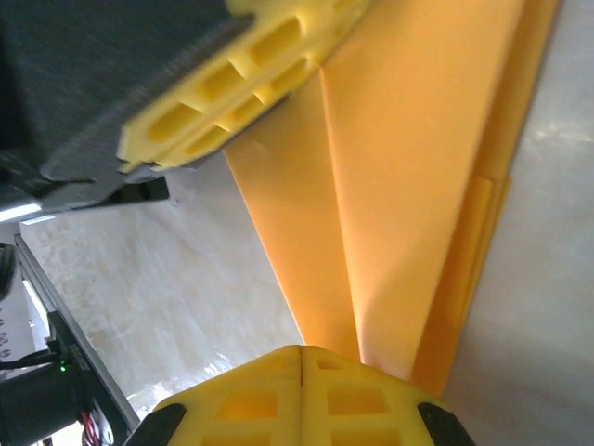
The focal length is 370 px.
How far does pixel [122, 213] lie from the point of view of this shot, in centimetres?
~20.6 cm.

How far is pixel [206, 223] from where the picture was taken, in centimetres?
~14.2 cm.

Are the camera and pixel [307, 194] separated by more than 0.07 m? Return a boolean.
True

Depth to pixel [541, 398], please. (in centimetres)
~6.8 cm.

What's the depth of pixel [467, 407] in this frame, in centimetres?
~7.9 cm.

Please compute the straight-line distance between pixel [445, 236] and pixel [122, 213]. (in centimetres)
~18.5 cm.

